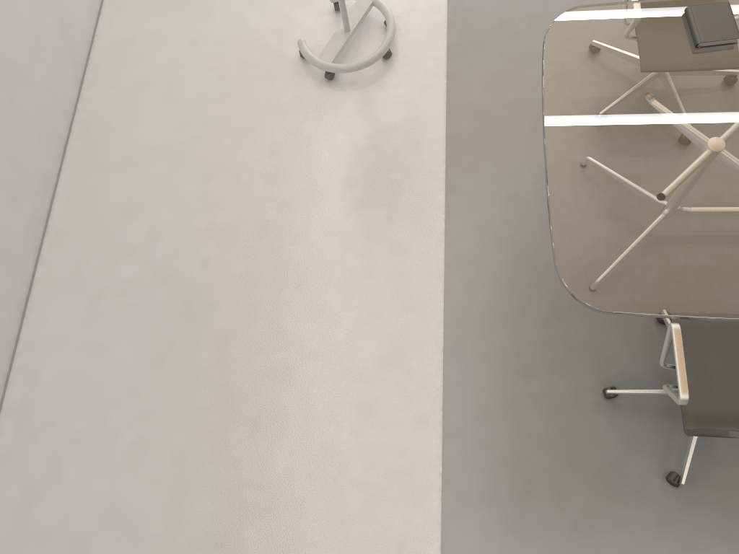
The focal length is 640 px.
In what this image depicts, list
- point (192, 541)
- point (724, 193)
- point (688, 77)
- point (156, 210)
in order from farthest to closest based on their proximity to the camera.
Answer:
point (156, 210), point (192, 541), point (688, 77), point (724, 193)

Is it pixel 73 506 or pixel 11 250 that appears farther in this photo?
pixel 11 250

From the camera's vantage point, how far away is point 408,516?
268 cm

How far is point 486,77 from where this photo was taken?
3403 mm

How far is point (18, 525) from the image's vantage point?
285cm

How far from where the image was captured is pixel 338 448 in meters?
2.81

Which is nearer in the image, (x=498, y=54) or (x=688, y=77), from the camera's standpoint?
(x=688, y=77)

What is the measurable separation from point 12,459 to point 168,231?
4.21 feet

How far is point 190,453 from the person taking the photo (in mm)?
2878

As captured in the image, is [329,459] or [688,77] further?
[329,459]

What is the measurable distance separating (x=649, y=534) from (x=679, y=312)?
1.01 meters

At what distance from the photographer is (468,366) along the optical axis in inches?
113

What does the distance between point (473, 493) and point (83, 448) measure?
1.77 meters

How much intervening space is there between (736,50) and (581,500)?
1878 mm

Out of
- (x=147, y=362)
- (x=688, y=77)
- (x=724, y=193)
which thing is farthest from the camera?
(x=147, y=362)

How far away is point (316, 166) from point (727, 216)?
192cm

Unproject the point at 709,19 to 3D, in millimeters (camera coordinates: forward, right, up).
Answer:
(2489, 1323, 1003)

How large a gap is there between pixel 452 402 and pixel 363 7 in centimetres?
220

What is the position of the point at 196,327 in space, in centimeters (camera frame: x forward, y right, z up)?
(309, -83, -24)

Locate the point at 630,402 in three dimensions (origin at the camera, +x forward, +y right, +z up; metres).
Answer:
(2.74, 1.12, -0.54)

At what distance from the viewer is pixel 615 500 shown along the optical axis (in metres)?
2.61

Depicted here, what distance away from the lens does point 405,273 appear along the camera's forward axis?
307cm

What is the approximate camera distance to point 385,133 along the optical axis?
3358 millimetres
